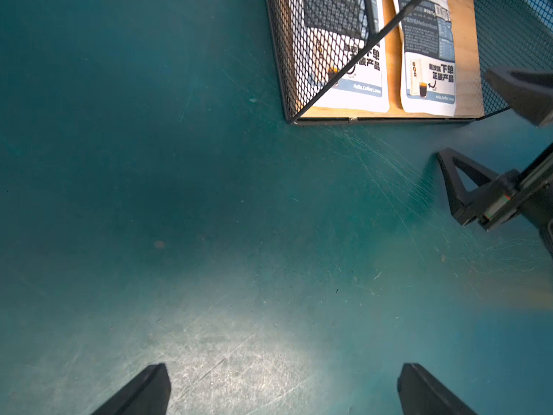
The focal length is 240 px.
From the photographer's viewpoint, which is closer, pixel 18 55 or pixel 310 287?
pixel 18 55

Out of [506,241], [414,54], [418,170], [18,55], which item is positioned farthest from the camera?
[506,241]

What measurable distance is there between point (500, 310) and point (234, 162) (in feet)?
1.359

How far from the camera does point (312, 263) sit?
0.208 meters

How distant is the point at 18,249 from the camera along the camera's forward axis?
137mm

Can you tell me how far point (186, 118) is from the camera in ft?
0.573

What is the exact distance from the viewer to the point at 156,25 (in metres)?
0.170

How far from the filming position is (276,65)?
0.666 feet

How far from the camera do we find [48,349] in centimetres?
13.9

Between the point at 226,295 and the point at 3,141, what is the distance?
14.9cm

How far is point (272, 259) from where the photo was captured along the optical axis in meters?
0.194

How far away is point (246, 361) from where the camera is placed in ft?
0.597

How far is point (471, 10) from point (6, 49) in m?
0.441

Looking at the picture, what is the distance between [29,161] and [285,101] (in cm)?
16.4

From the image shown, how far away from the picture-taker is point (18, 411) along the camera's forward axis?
5.20 inches

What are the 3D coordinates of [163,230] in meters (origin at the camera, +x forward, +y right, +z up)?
(0.165, -0.075, -0.015)

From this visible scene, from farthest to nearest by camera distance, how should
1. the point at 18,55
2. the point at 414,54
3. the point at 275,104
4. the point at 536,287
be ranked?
the point at 536,287, the point at 414,54, the point at 275,104, the point at 18,55

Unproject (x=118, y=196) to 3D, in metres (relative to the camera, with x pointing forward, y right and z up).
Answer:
(0.156, -0.098, 0.006)

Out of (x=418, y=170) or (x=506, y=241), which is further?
(x=506, y=241)

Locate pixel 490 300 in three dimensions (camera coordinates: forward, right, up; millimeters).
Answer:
(320, 294, -120)

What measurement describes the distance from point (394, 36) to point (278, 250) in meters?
0.217

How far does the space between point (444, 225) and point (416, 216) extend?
51 mm

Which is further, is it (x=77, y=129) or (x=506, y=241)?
(x=506, y=241)
